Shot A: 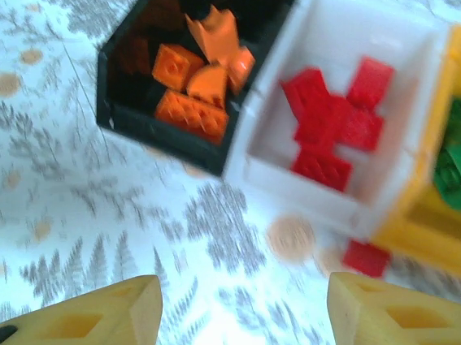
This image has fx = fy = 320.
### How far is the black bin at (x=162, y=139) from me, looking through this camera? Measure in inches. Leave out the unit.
10.3

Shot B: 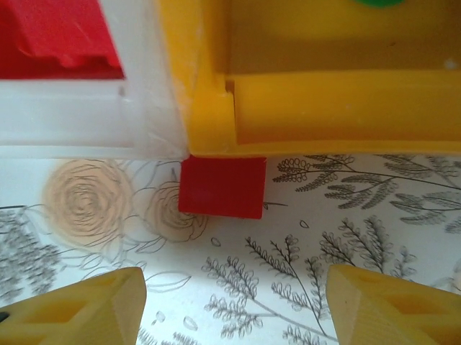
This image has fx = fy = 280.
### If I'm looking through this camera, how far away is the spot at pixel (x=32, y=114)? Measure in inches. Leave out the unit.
3.2

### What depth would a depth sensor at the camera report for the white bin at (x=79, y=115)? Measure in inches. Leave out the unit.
3.2

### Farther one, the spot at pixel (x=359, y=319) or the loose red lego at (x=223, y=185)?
loose red lego at (x=223, y=185)

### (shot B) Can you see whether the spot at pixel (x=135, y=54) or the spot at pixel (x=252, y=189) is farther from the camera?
spot at pixel (x=252, y=189)

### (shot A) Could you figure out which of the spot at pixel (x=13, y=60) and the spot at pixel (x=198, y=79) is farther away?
spot at pixel (x=13, y=60)

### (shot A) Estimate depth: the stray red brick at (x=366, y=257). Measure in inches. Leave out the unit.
9.7

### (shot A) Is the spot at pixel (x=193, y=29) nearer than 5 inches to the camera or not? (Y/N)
N

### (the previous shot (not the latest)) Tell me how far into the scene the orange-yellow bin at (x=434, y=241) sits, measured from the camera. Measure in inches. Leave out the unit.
8.7

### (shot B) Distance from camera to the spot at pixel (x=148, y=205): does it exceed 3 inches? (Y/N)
Y

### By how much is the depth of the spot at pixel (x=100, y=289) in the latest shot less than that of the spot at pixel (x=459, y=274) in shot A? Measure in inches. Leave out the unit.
5.9

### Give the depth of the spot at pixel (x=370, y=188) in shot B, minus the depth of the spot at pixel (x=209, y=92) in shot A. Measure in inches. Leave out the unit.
-6.3

